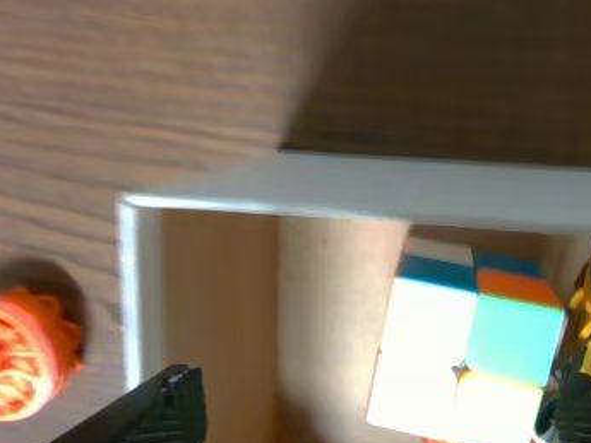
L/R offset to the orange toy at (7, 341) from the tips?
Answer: Left 14.7 centimetres
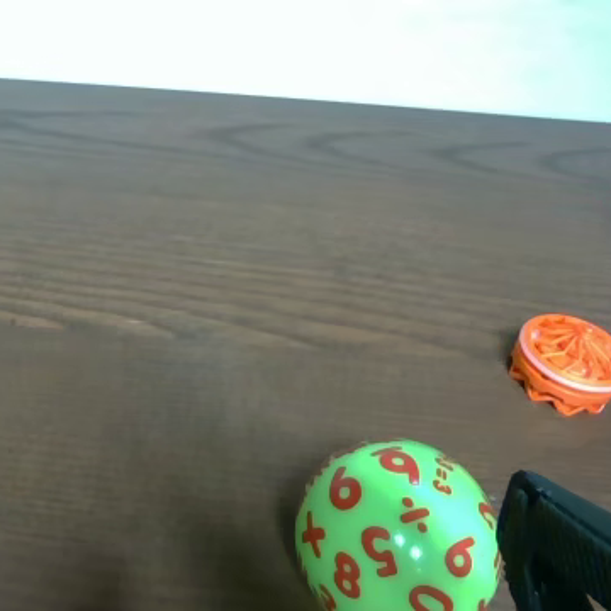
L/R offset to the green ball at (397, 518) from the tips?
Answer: Right 4.9 centimetres
